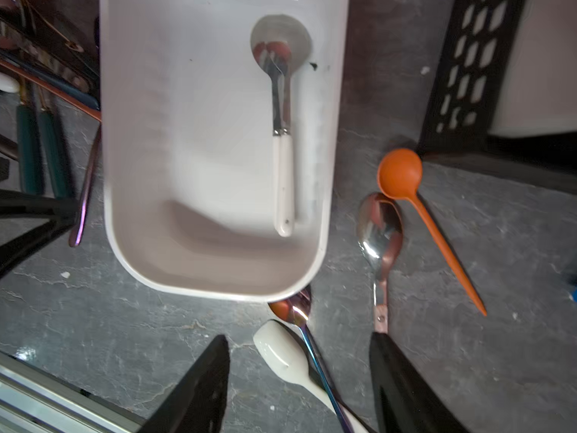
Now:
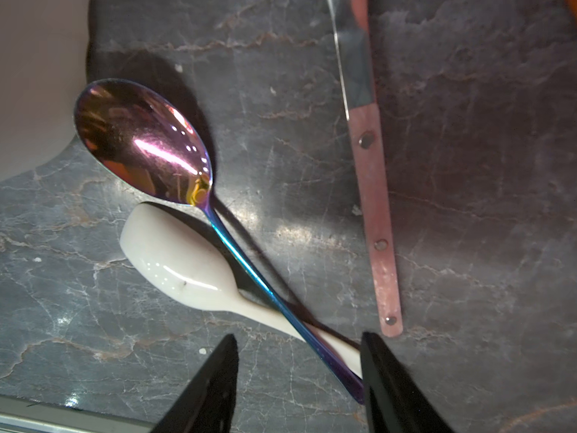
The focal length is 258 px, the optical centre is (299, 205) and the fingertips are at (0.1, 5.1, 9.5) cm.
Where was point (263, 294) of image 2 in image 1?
[319, 379]
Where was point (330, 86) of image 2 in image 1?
[368, 290]
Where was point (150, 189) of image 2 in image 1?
[280, 315]
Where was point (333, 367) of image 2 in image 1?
out of view
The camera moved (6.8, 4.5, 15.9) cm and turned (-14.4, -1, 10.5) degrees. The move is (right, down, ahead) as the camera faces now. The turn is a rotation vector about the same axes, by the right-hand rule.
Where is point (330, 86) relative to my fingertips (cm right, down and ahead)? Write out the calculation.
Match in image 1: (368, 290)
Lens distortion: small, but non-square pixels can throw off triangulation
Depth ≈ 10.6 cm
Right of the camera ≈ 1.3 cm
Down from the camera ≈ -4.6 cm
From the fingertips = (right, down, depth) − fingertips = (1.3, -4.6, 10.6) − (0.1, 5.1, 9.5) = (1.2, -9.7, 1.1) cm
Is that point where the fingertips would close? no
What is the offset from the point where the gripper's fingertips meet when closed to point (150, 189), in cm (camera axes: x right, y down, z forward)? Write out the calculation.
Match in image 1: (280, 315)
Lens distortion: small
Corrected for the turn = (280, 315) rotated by (14.4, 1, -10.5) degrees = (299, 246)
Shift in x = 299 − 150 = 149 px
Pixels from centre = 299 − 299 = 0 px
Depth = (focal length × move right − pixels from centre × move ahead) / shift = (258 × 6.8 − 0 × 15.9) / 149 = (1754.4 − 0) / 149 = 1754.4 / 149 = 11.8 cm
Right of the camera = (x − centre x) × depth / focal length = (150 − 299) × 11.8 / 258 = -6.8 cm
Down from the camera = (y − centre y) × depth / focal length = (189 − 205) × 11.8 / 258 = -0.7 cm
From the fingertips = (right, down, depth) − fingertips = (-6.8, -0.7, 11.8) − (0.1, 5.1, 9.5) = (-6.9, -5.8, 2.3) cm
Is that point where the fingertips would close? no
